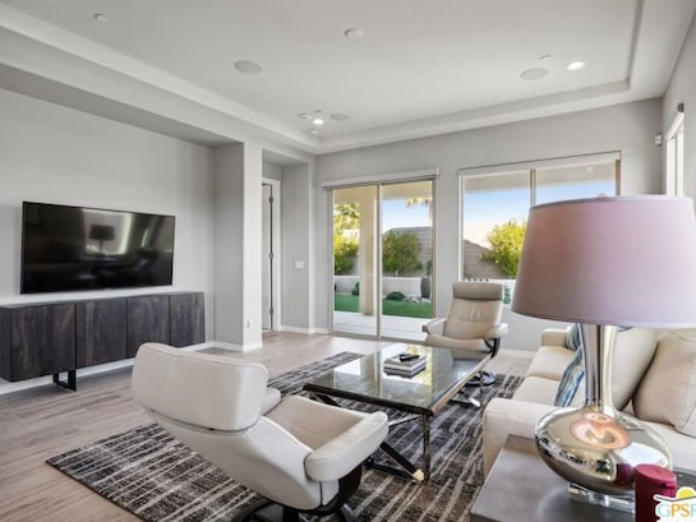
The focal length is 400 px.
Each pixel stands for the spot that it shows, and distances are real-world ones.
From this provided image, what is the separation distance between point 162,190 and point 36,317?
2.08m

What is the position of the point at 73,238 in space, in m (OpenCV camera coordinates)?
(-2.68, -0.23, 4.05)

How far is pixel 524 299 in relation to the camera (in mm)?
1046

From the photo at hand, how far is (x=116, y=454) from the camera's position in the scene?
255 cm

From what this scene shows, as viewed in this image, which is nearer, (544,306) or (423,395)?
(544,306)

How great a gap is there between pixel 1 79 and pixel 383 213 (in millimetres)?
4353

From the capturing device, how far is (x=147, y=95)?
412 centimetres

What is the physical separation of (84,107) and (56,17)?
120cm

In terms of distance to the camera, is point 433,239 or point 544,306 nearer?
point 544,306

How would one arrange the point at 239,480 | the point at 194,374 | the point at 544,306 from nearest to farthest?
the point at 544,306 → the point at 194,374 → the point at 239,480

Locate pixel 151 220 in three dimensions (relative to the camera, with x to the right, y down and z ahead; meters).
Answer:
(-2.25, -0.47, 4.72)

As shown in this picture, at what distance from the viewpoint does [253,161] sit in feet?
18.0

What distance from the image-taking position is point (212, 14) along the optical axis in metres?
3.00

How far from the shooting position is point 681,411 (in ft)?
4.21

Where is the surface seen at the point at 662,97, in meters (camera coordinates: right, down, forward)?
(3.34, -1.73, 4.14)

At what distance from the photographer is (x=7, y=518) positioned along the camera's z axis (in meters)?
1.98

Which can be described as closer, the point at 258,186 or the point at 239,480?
the point at 239,480

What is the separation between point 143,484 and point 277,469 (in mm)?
1321

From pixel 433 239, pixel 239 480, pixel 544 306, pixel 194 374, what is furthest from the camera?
pixel 433 239

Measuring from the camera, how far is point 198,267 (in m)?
5.53

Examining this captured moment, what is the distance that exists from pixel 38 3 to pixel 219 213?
3007 millimetres

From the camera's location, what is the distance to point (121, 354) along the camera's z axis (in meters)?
4.15

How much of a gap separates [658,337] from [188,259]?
509cm
